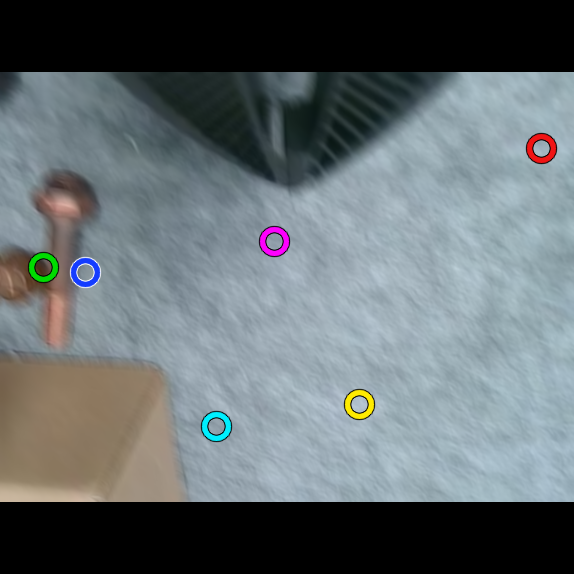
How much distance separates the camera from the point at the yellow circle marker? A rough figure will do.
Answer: 23 centimetres.
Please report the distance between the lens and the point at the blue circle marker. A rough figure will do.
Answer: 21 centimetres.
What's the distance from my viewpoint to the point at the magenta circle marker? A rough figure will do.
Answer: 19 centimetres.
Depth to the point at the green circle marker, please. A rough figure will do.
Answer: 21 centimetres.
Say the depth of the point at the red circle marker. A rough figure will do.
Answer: 17 centimetres.
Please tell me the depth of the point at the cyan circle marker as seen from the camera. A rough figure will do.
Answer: 24 centimetres.
